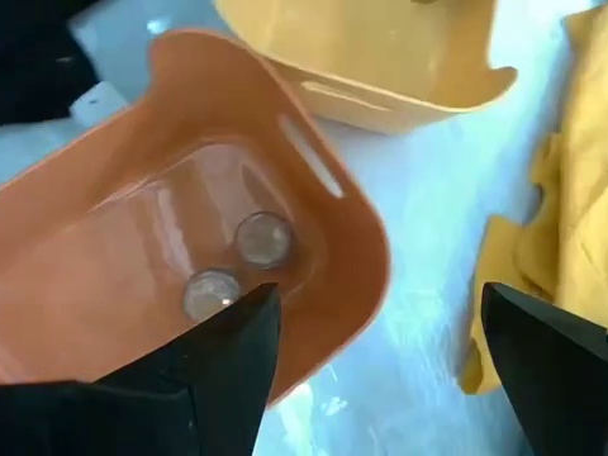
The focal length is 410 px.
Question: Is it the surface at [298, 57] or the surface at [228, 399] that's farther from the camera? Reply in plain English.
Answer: In this photo, of the surface at [298, 57] and the surface at [228, 399], the more distant one is the surface at [298, 57].

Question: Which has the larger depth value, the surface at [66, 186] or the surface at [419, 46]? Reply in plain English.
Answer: Of the pair the surface at [66, 186] and the surface at [419, 46], the one farther out is the surface at [419, 46].

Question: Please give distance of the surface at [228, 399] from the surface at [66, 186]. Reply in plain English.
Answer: In the real scene, the surface at [228, 399] and the surface at [66, 186] are separated by 10.2 inches, point to point.

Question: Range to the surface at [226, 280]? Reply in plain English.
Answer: In this image, the depth of the surface at [226, 280] is roughly 10.8 inches.

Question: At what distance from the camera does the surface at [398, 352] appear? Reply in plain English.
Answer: From the viewpoint of this photo, the surface at [398, 352] is 13.2 inches away.

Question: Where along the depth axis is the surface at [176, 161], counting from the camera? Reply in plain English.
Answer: From the lens, the surface at [176, 161] is about 12.8 inches away.

